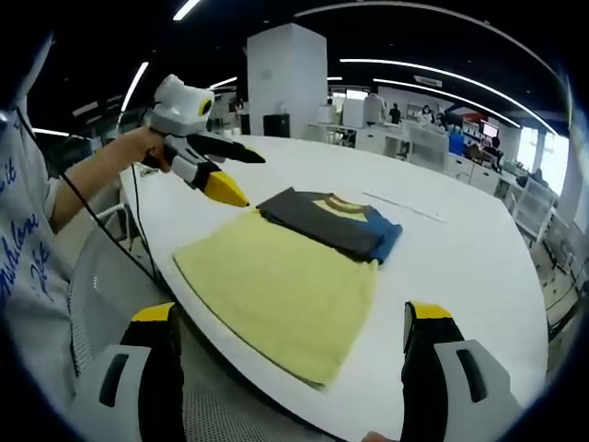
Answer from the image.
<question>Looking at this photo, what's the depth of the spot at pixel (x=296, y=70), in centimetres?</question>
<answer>Approximately 233 centimetres.</answer>
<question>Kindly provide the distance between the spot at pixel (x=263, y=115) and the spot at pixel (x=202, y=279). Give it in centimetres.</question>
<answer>I get 322 centimetres.</answer>
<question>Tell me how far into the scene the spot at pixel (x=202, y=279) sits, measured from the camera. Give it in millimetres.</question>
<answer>That's 310 millimetres.</answer>
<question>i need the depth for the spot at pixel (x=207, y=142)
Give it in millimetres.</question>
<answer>I'd estimate 256 millimetres.</answer>
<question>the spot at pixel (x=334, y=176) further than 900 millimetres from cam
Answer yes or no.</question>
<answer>No</answer>
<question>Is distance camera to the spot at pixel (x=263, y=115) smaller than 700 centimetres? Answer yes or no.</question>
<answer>Yes</answer>
